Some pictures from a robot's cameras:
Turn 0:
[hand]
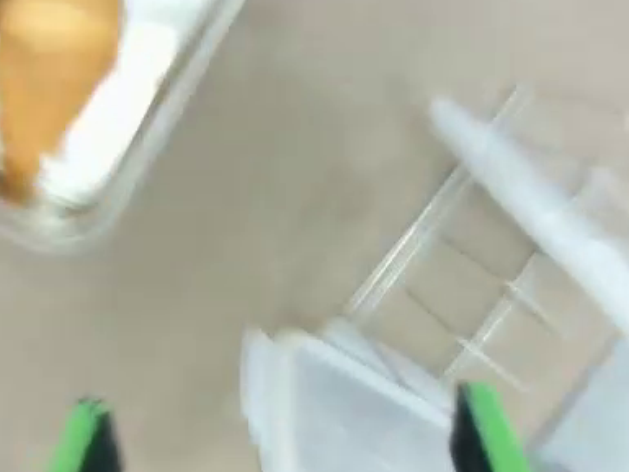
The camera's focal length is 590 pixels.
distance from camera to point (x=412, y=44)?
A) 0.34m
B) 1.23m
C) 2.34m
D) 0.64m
A)

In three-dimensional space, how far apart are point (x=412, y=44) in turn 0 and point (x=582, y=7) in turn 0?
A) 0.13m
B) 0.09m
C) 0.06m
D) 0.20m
A)

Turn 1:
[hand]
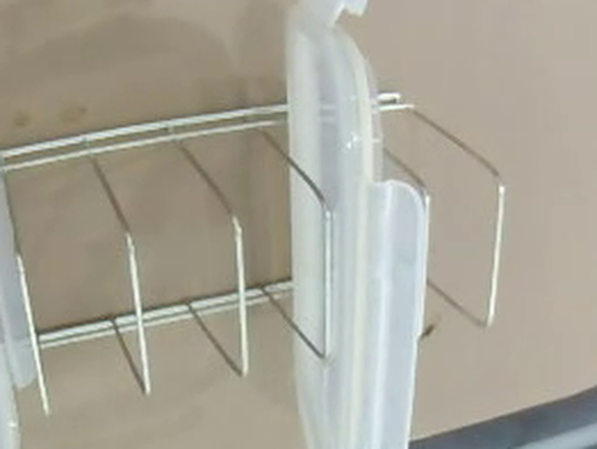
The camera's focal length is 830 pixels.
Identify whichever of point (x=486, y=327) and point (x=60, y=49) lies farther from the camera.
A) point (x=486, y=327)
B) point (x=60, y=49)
A)

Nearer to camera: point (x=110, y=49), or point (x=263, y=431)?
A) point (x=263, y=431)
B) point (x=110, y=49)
B)

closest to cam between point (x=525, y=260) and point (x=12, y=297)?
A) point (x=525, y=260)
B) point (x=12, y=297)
B)

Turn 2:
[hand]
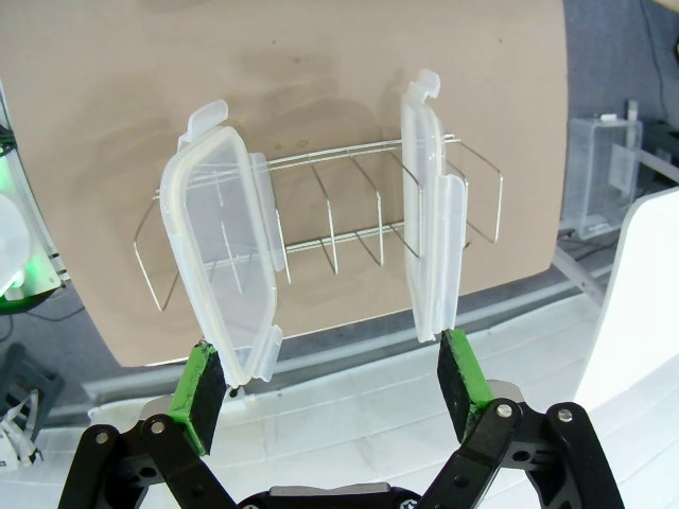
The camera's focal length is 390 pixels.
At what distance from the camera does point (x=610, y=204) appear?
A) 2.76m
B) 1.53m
B)

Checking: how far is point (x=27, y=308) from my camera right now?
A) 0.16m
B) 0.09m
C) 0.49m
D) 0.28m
C)

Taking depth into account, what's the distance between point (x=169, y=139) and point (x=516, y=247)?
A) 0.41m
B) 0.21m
A)

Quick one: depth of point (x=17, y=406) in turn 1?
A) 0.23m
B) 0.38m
B)

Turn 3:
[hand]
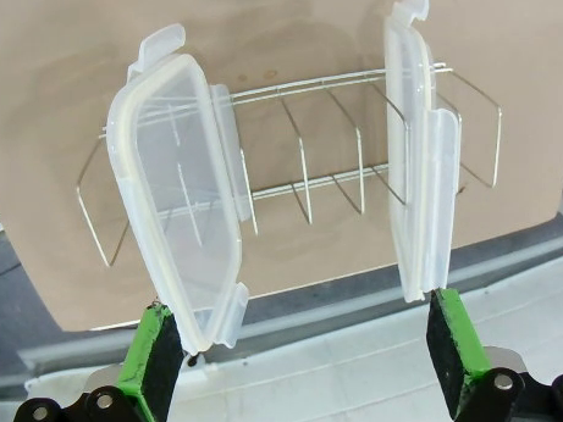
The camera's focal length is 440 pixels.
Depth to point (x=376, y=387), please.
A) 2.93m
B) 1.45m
B)

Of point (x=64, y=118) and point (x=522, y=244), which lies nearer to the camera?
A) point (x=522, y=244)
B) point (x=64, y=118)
B)

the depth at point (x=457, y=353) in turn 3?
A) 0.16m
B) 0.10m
B)

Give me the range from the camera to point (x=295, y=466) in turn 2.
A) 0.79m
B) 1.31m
B)

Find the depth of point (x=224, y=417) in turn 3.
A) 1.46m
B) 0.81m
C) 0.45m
A)

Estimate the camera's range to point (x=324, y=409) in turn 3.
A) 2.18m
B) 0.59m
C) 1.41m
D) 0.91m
C)

